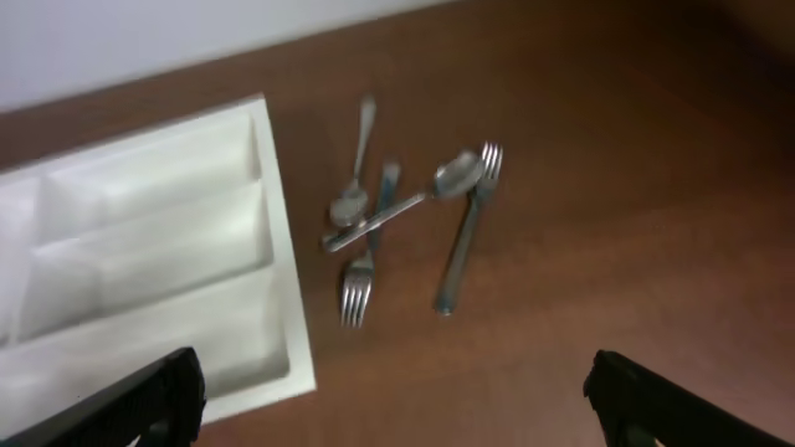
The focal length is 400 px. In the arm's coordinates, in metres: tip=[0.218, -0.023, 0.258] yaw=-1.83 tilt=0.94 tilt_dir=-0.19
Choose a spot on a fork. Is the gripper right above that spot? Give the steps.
Fork: pixel (445, 303)
Spot straight below the gripper: (425, 422)
Error right in the picture: about 0.021 m
Error up in the picture: about 0.100 m
Picture right, in the arm's axes = (cos(yaw), sin(yaw)) = (cos(-1.83), sin(-1.83)) = (-0.256, -0.967)
Picture up, in the arm's axes = (-sin(yaw), cos(yaw)) = (0.967, -0.256)
Move = error right * picture right + error up * picture up = 0.021 * (-0.256, -0.967) + 0.100 * (0.967, -0.256) = (0.091, -0.046) m
New position = tip + move = (0.218, -0.023) + (0.091, -0.046) = (0.309, -0.069) m
Distance to move = sqrt(0.091^2 + (-0.046)^2) = 0.102 m
Lined up (within 0.02 m)? 0.102 >= 0.02, so no
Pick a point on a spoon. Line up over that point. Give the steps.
Spoon: pixel (456, 175)
Spot straight below the gripper: (425, 422)
Error right in the picture: about 0.041 m
Error up in the picture: about 0.242 m
Picture right, in the arm's axes = (cos(yaw), sin(yaw)) = (cos(-1.83), sin(-1.83)) = (-0.256, -0.967)
Picture up, in the arm's axes = (-sin(yaw), cos(yaw)) = (0.967, -0.256)
Move = error right * picture right + error up * picture up = 0.041 * (-0.256, -0.967) + 0.242 * (0.967, -0.256) = (0.224, -0.102) m
New position = tip + move = (0.218, -0.023) + (0.224, -0.102) = (0.442, -0.125) m
Distance to move = sqrt(0.224^2 + (-0.102)^2) = 0.246 m
Lined up before the move (within 0.02 m)? 0.246 >= 0.02, so no
